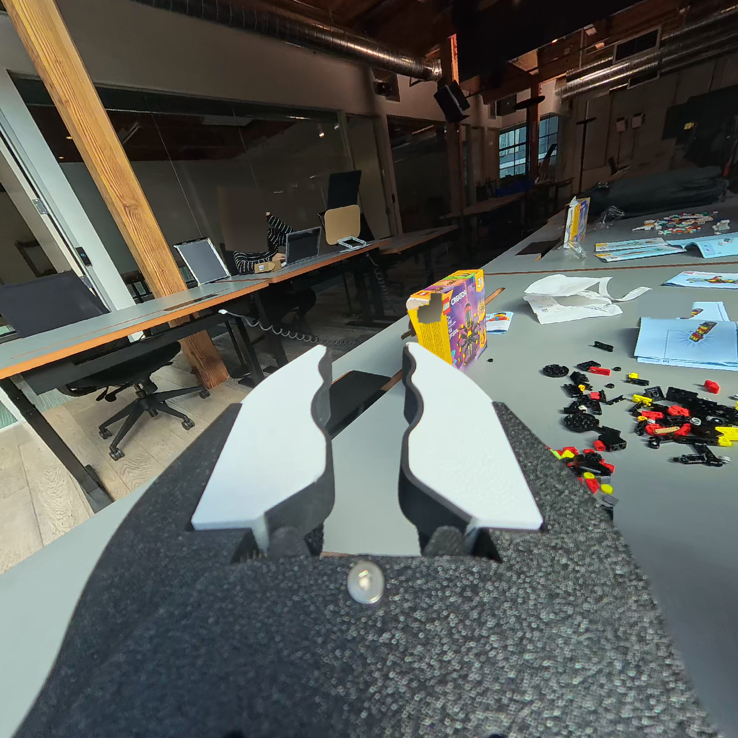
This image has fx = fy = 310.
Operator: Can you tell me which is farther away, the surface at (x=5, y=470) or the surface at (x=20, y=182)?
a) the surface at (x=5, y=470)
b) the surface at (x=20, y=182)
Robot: b) the surface at (x=20, y=182)
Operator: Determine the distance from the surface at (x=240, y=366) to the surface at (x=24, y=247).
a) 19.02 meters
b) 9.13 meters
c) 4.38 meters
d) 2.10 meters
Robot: d) 2.10 meters
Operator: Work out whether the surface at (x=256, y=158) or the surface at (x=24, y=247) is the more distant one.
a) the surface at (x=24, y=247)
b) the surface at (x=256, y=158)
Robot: b) the surface at (x=256, y=158)
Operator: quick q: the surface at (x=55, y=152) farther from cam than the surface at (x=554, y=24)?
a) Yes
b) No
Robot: b) No
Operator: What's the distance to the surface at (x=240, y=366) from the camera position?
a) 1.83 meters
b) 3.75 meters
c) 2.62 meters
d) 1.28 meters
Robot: c) 2.62 meters
